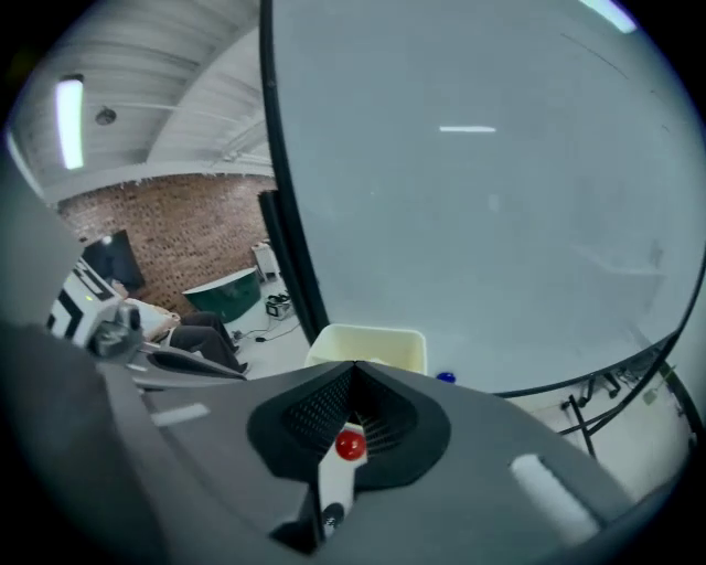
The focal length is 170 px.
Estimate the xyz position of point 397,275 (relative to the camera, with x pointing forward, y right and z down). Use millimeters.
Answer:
(161, 43, -4)

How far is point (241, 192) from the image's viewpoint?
8.831 ft

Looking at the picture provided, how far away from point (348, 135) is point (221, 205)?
3.46 metres

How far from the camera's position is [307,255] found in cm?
17.5

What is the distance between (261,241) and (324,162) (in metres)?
3.75

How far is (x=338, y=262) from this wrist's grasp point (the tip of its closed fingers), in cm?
9.7

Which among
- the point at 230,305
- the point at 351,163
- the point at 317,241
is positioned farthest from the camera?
the point at 230,305

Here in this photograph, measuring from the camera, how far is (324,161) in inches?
5.05

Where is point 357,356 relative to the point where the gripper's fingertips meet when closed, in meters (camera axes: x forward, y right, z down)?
(0.110, 0.012, 0.053)

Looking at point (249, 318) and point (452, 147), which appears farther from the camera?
point (249, 318)

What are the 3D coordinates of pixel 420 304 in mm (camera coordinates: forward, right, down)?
(168, 70, 26)

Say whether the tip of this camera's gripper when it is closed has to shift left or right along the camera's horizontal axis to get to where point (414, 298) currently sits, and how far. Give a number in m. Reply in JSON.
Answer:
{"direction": "right", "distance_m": 0.070}

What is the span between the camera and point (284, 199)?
149 millimetres

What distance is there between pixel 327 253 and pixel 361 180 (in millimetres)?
78

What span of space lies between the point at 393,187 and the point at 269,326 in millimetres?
2094

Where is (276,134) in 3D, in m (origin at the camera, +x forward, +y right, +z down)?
(0.119, -0.074, -0.138)

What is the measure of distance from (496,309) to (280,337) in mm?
1856

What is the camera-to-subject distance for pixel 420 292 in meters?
0.16

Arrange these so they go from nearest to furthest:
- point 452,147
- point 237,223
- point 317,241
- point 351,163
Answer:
point 452,147, point 351,163, point 317,241, point 237,223

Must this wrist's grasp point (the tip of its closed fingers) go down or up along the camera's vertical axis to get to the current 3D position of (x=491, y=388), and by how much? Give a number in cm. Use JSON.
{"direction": "down", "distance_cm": 12.8}

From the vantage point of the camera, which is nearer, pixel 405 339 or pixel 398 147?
pixel 398 147

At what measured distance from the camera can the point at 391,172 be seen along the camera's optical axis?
12.0 centimetres

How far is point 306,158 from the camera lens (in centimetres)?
13.0

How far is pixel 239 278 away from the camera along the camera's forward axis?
2168mm

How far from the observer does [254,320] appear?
1.98 m

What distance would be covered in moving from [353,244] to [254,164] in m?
4.21
